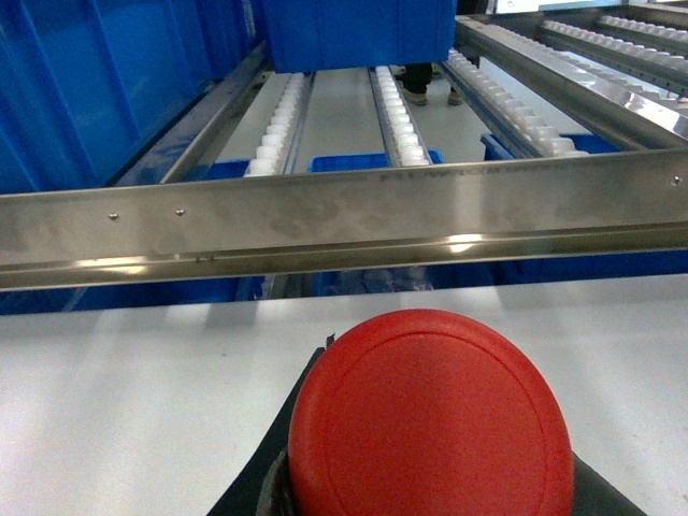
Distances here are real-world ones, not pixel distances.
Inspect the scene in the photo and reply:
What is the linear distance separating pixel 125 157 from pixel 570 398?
0.492m

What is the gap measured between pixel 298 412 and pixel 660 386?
0.441 meters

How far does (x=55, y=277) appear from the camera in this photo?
1.306ft

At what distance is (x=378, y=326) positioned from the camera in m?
0.069

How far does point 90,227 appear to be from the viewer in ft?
1.196

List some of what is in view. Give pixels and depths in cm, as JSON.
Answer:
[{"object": "red button", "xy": [430, 425], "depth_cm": 6.3}]

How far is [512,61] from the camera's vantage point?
0.736 m

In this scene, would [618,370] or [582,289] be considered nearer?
[618,370]

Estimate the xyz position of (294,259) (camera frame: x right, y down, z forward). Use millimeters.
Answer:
(-51, -6, 386)

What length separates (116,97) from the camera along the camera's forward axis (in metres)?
0.429

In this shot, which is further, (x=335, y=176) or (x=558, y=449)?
(x=335, y=176)

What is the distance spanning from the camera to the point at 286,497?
0.200 ft

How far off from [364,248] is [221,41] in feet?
1.851

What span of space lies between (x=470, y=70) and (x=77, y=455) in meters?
0.751

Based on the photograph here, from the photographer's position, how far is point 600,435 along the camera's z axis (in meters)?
0.359

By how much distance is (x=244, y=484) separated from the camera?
0.063 meters

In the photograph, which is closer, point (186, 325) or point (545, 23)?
point (186, 325)

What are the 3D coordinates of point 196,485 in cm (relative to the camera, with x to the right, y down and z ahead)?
(-12.7, 18.0, 35.3)
